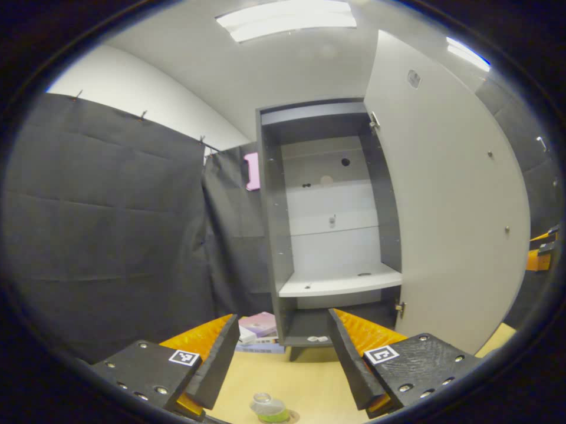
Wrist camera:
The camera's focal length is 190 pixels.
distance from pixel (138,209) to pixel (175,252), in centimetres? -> 38.0 cm.
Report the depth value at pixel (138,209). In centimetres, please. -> 83.0 cm.
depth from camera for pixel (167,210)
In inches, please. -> 40.1 in.
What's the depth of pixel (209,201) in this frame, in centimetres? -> 131.5 cm.
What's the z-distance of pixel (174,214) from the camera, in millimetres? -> 1068 mm.
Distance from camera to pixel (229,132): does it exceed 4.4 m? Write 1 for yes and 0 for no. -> 0
